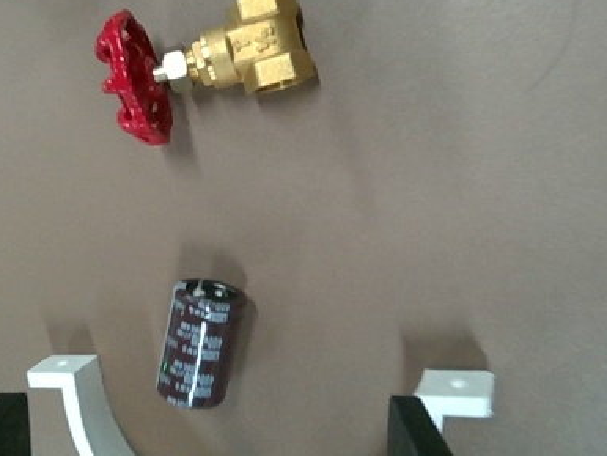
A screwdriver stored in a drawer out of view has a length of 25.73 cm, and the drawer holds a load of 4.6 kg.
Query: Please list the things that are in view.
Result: Brass valve, dark cylindrical capacitor, white gripper fingers
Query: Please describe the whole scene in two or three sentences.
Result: A plain brownish-grey surface holds a brass valve with a red handwheel near the top and a dark cylindrical component with pale printed markings lower down. Two white gripper fingers with black parts beside them enter from the bottom of the view. The rest of the surface is largely empty, with soft shadows around the items.
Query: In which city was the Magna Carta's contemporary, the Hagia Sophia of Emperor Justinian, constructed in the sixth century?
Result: The Hagia Sophia was constructed in Constantinople, which is now Istanbul.
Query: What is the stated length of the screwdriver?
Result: 25.73 cm
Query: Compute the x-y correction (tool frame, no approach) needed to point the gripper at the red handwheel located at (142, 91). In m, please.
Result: left by 0.028 metres, up by 0.096 metres
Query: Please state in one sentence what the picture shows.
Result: The picture shows a brass valve with a red handwheel and a dark cylindrical capacitor on a plain brownish-grey surface, with white gripper fingers at the lower edge.
